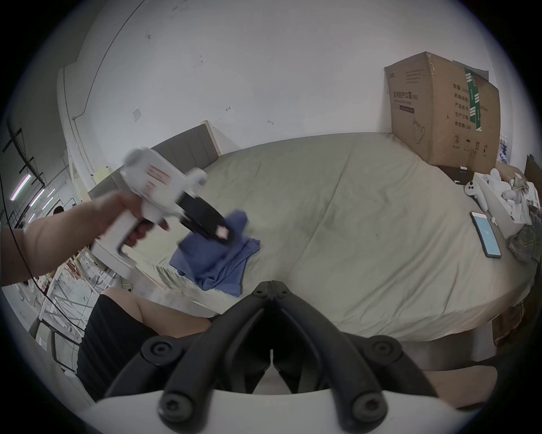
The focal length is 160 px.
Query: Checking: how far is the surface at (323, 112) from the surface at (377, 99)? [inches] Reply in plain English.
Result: I'd say 16.7 in.
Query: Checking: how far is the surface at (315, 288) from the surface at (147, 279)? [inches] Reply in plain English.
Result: I'd say 55.8 in.
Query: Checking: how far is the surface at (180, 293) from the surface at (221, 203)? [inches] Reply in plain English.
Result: I'd say 14.6 in.
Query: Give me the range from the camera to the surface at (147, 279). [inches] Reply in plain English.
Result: 40.4 in from the camera.
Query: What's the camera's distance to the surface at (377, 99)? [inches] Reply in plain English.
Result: Depth: 29.7 in.
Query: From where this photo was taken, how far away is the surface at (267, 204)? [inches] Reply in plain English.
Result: That's 19.8 in.
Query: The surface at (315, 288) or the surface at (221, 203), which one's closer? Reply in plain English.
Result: The surface at (315, 288) is the nearer one.
